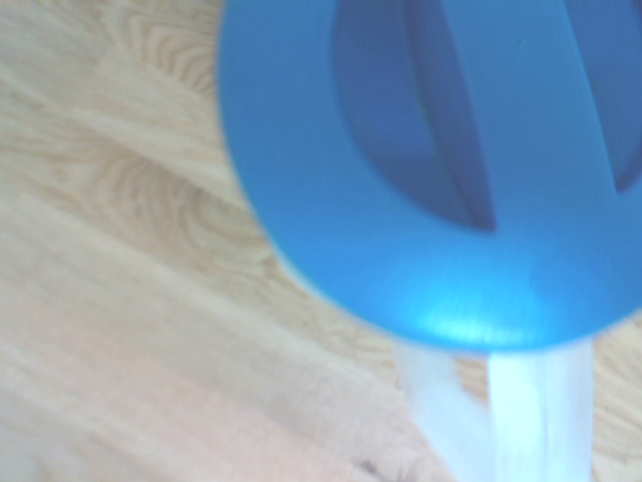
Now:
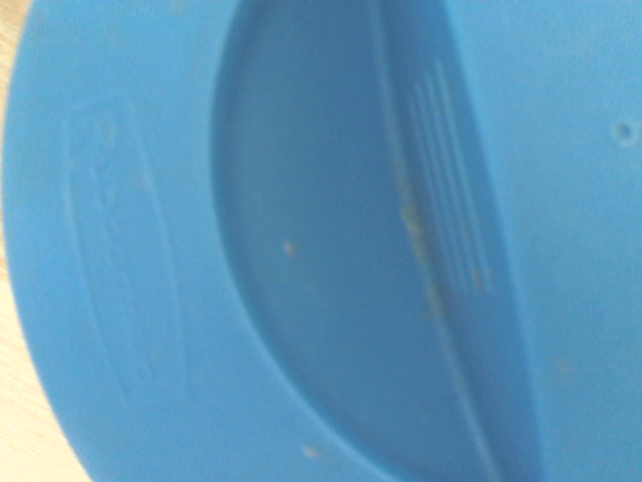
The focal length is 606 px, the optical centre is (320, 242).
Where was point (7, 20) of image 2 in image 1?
out of view
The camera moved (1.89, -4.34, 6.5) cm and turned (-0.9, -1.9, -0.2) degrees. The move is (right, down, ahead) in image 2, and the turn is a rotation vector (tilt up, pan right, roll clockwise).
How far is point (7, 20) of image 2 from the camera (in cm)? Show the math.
Match in image 1: out of view, so can't triangulate
Depth by eye ≈ 30.5 cm
